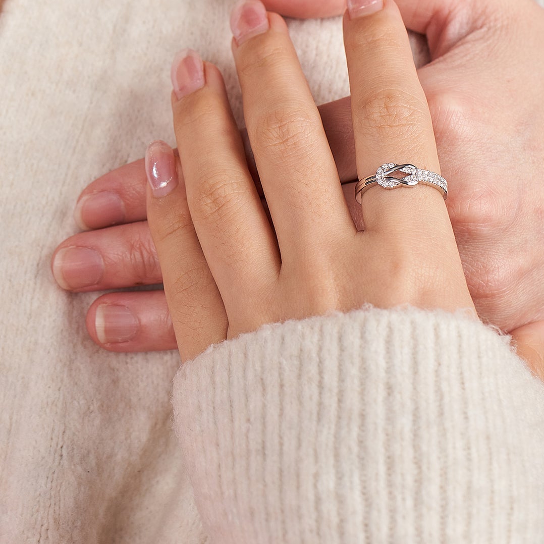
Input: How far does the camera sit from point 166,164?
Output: 0.236 m.
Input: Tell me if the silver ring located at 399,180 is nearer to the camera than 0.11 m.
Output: Nope.
